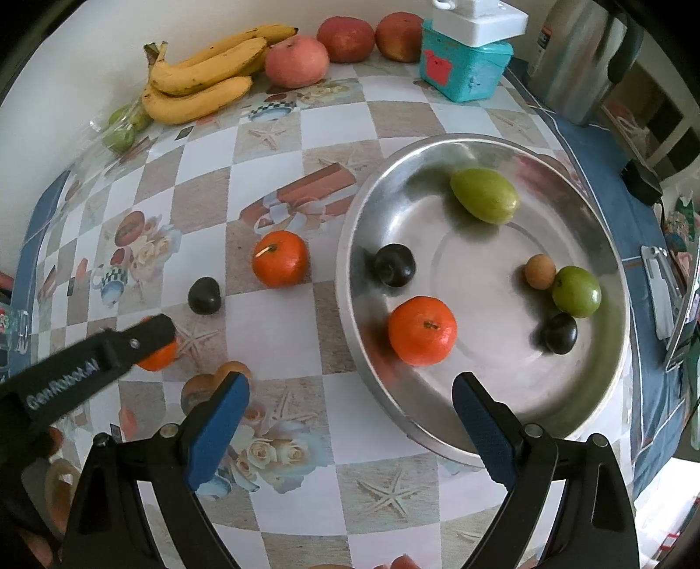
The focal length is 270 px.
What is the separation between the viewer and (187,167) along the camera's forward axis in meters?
0.211

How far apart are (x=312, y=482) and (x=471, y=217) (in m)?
0.220

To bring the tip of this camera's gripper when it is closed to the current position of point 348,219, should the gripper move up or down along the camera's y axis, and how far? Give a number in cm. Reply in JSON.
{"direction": "up", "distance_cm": 8.4}

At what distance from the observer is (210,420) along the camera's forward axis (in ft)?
0.241

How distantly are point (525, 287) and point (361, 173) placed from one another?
154 millimetres

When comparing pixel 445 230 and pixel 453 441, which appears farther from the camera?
pixel 445 230

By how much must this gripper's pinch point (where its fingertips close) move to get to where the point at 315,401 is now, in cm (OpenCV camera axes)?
(-2.2, 2.7, 3.1)

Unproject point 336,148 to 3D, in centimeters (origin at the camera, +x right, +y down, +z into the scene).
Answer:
(-1.0, -13.0, 20.2)

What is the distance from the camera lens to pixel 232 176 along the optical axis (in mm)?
202

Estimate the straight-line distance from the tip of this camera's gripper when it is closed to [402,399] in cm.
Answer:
3.2

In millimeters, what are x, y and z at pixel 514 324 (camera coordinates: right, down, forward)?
(117, 16, 163)

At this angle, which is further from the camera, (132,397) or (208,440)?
(132,397)

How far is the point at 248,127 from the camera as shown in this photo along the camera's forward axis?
0.216 meters

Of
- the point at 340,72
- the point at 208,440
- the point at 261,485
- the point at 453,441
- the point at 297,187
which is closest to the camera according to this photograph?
the point at 208,440

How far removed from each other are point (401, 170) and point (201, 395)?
212 mm

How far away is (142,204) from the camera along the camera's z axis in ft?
0.684

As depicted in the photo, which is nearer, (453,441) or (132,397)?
(453,441)

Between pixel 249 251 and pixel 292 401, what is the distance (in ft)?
0.363

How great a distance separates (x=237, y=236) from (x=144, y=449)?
16.7cm

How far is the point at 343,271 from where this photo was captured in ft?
0.474

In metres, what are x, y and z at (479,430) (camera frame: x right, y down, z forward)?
(0.047, 0.046, 0.080)

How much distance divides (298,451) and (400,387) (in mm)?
80

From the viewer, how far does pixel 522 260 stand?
172 mm

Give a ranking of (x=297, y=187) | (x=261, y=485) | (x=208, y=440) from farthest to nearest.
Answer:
(x=297, y=187) → (x=261, y=485) → (x=208, y=440)

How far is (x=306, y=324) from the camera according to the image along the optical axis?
17.2cm

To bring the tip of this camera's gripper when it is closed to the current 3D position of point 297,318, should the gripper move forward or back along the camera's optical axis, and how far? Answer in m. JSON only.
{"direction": "forward", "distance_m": 0.044}

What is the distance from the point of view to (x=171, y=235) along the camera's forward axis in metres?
0.196
